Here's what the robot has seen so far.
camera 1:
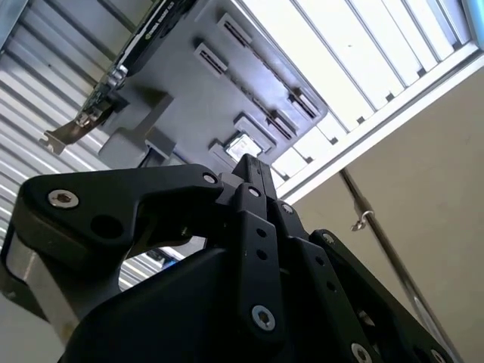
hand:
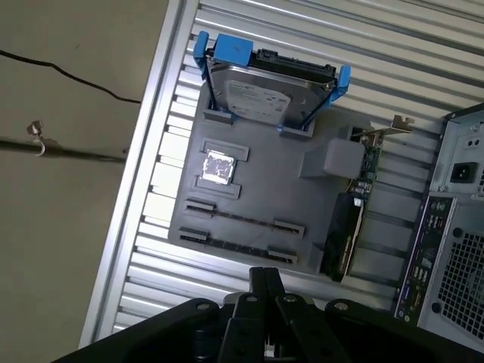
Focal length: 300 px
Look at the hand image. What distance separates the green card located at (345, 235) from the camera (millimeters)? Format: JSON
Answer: {"estimate_mm": 303}
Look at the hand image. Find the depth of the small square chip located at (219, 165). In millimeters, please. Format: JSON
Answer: {"estimate_mm": 356}
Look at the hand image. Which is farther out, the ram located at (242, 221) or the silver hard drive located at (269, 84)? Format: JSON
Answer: {"estimate": "ram"}
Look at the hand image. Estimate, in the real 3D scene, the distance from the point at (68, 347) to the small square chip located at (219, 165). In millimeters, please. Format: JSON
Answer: {"estimate_mm": 1215}
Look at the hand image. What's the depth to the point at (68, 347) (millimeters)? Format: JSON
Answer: {"estimate_mm": 1147}
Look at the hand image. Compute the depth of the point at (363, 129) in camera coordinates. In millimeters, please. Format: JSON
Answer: {"estimate_mm": 325}
